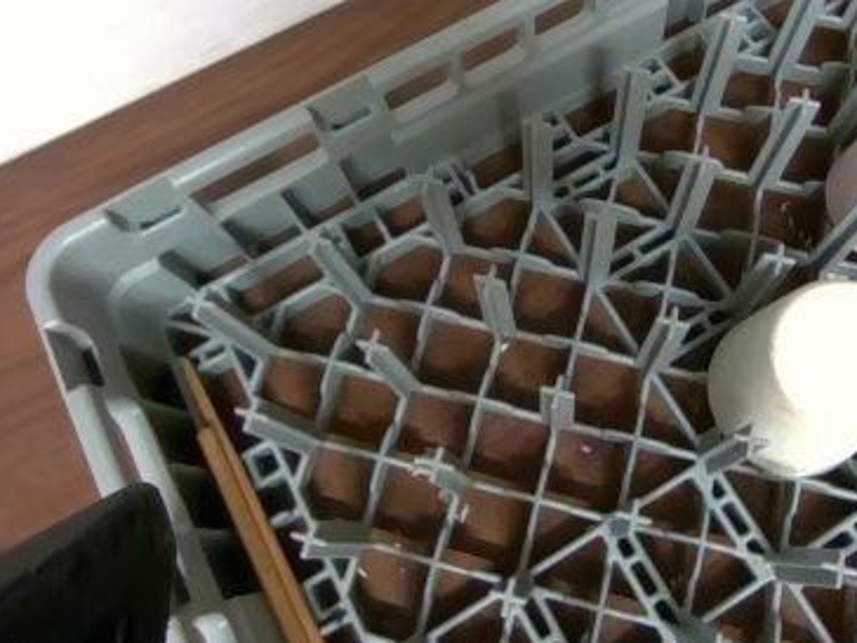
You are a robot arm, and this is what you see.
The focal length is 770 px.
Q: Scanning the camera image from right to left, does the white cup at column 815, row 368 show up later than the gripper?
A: no
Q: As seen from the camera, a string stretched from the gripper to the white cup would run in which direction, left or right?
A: right
